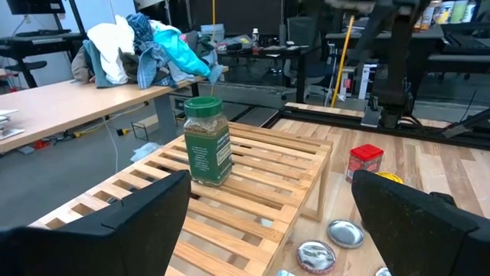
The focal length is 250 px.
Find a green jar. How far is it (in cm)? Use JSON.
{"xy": [207, 130], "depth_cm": 28.3}
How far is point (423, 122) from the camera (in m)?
0.802
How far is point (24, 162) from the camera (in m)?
2.079
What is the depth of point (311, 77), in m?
2.501
